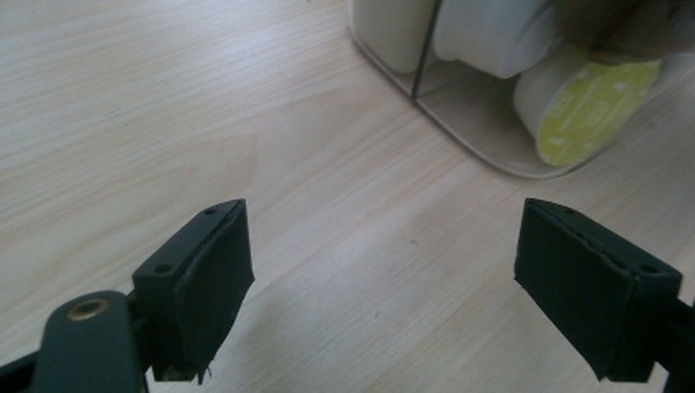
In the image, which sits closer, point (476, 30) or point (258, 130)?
point (476, 30)

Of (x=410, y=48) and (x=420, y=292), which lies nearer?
(x=420, y=292)

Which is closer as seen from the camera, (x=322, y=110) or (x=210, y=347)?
(x=210, y=347)

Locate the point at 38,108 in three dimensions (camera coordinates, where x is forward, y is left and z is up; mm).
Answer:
(159, 140, 40)

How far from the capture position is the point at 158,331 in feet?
0.208

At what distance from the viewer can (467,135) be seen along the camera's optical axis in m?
0.163

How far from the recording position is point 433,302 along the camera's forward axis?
0.128 metres

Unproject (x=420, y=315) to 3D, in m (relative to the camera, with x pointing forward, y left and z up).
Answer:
(0.125, -0.026, -0.042)

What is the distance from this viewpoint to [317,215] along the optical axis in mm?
142

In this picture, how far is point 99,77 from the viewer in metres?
0.171

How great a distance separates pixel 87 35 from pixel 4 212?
0.105 metres

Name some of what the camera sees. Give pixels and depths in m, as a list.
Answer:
- yellow-lidded tub (592, 112): 0.135 m

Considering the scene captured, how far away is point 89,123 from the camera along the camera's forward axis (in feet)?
0.516

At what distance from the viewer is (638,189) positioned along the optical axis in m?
0.160

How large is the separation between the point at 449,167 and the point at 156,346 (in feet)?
0.426

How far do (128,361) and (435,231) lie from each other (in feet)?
0.373

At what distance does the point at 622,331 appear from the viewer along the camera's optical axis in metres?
0.063

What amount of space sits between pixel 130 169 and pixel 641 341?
0.556 ft
